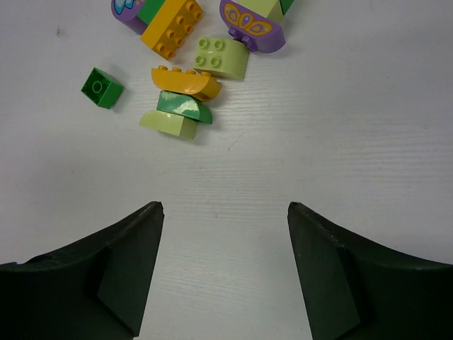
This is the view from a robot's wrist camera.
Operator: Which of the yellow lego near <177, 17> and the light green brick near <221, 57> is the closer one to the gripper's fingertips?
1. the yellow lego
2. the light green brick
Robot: 2
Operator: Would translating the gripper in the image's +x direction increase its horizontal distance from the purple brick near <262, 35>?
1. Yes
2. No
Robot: 2
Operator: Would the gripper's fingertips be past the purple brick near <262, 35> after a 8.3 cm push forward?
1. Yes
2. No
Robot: 2
